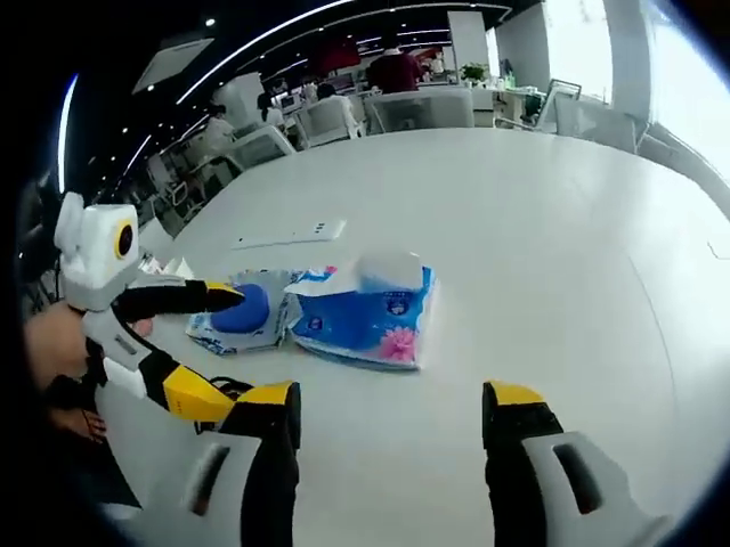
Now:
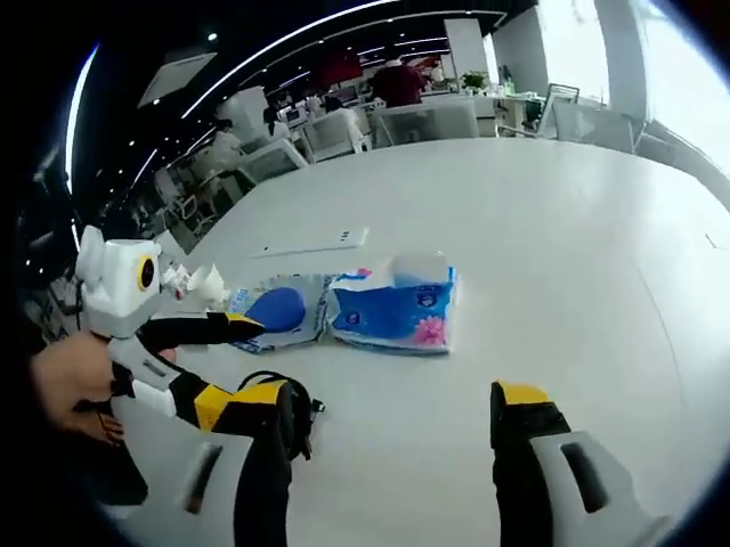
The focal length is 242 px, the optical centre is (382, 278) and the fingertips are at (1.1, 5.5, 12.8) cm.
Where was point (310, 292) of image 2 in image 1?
[276, 290]
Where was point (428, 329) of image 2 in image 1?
[395, 343]
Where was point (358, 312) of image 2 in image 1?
[321, 317]
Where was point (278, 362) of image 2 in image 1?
[240, 367]
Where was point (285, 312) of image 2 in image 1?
[250, 311]
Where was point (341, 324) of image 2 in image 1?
[303, 329]
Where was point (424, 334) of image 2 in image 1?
[391, 348]
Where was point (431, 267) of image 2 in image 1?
[403, 270]
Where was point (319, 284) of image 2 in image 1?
[286, 281]
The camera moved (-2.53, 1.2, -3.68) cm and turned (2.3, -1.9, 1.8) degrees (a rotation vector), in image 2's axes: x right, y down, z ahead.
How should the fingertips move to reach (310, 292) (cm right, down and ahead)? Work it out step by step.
In image 1: (276, 290)
Lens distortion: too large to triangulate
Depth by eye ≈ 34.3 cm
Right of the camera ≈ -10.6 cm
Down from the camera ≈ 2.1 cm
Offset = (right, down, depth) − fingertips = (-10.6, 2.1, 34.3) − (1.1, 5.5, 12.8) = (-11.7, -3.4, 21.5) cm
Between the fingers? no
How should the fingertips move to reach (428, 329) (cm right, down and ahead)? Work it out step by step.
In image 1: (395, 343)
Lens distortion: small
Corrected for the turn = (395, 343) rotated by (-2.3, 1.9, -1.8) degrees = (405, 353)
Shift in y = 353 − 329 = 24 px
Pixels from centre = 353 − 278 = 75 px
Depth = (focal length × move down − pixels from centre × move ahead) / shift = (242 × 1.2 − 75 × (-3.68)) / 24 = (290.4 − (-276)) / 24 = 566.4 / 24 = 23.6 cm
Right of the camera ≈ 4.6 cm
Down from the camera ≈ 5.2 cm
Offset = (right, down, depth) − fingertips = (4.6, 5.2, 23.6) − (1.1, 5.5, 12.8) = (3.5, -0.3, 10.8) cm
Between the fingers? no
